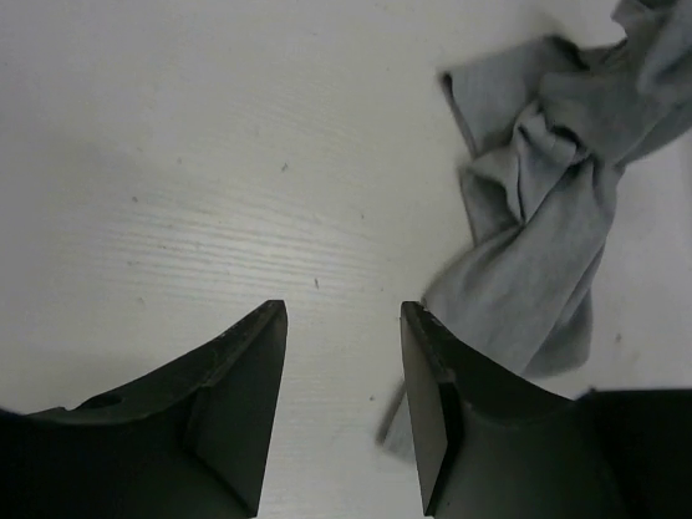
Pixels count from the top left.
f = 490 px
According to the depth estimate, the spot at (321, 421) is 25.8 cm from the camera.
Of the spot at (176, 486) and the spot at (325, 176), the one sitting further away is the spot at (325, 176).
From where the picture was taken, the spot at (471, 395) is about 7.4 cm away.
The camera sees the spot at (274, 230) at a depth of 25.6 cm.
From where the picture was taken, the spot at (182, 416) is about 6.9 cm away.
